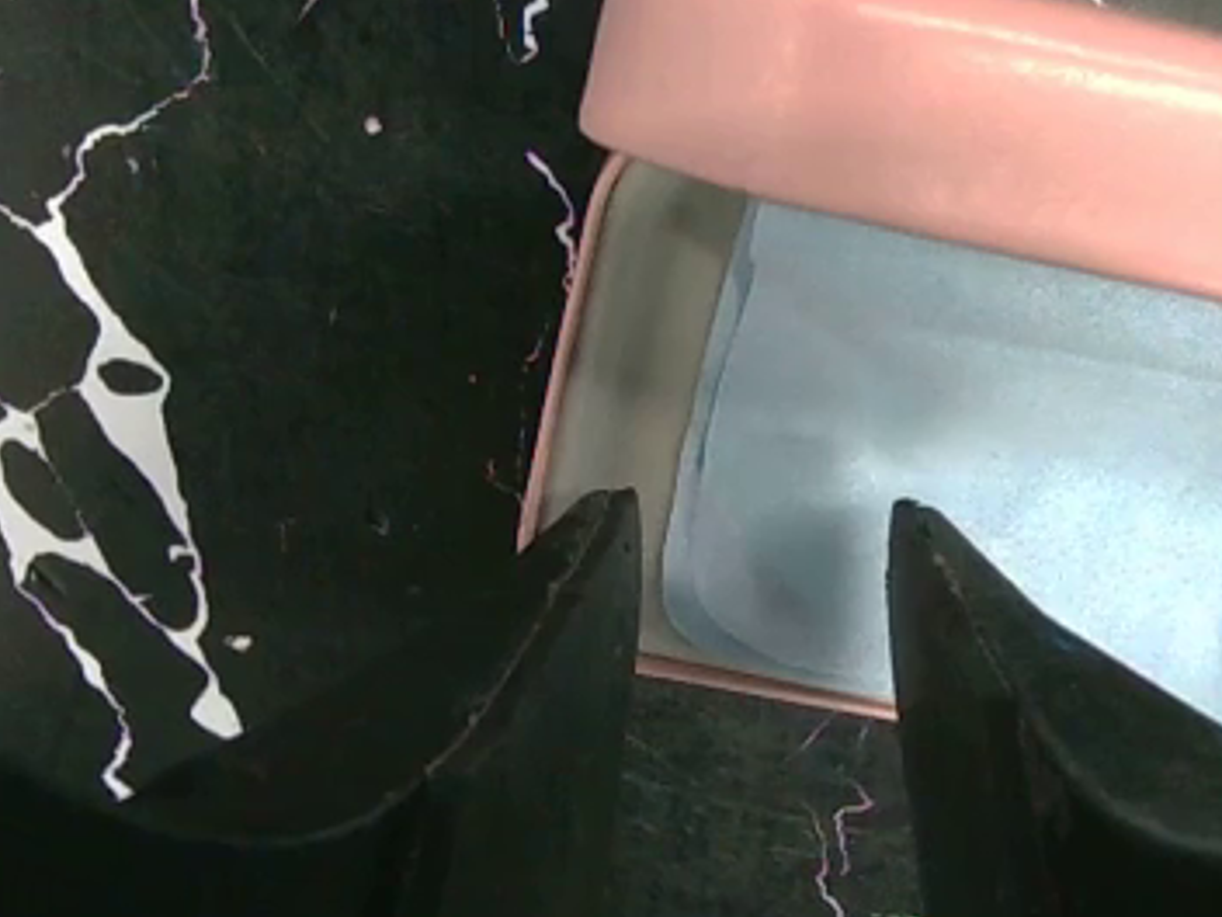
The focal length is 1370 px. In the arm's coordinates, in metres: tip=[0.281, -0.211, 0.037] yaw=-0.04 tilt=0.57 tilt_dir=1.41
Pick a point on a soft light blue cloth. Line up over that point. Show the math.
Soft light blue cloth: pixel (1081, 498)
Spot straight below the gripper: (750, 478)
Offset right in the picture ≈ 0.040 m
Offset up in the picture ≈ -0.002 m
Picture right, in the arm's axes = (cos(yaw), sin(yaw)) = (cos(-0.04), sin(-0.04)) = (0.999, -0.040)
Picture up, in the arm's axes = (-sin(yaw), cos(yaw)) = (0.040, 0.999)
Move = offset right × picture right + offset up × picture up = 0.040 × (0.999, -0.040) + (-0.002) × (0.040, 0.999) = (0.040, -0.004) m
Goal = tip + move = (0.281, -0.211) + (0.040, -0.004) = (0.321, -0.215) m
Distance to move = √(0.040² + (-0.004)²) = 0.040 m
Already lined up (within 0.02 m)? 0.040 ≥ 0.02, so no
